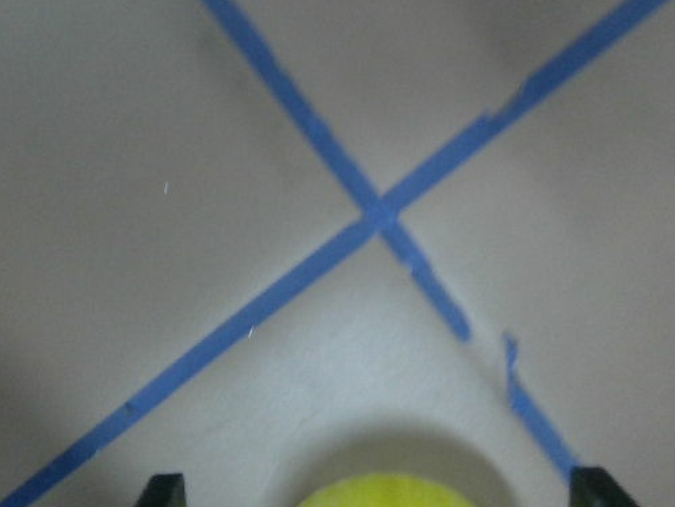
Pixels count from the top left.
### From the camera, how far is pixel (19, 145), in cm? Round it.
Roughly 25 cm.

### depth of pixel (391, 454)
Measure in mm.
Depth: 271 mm.

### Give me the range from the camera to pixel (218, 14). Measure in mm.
It's about 232 mm away.

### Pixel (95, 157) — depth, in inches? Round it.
Its depth is about 10 in.

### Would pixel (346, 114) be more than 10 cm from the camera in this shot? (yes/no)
yes

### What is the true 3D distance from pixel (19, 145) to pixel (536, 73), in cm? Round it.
Estimated: 20 cm.

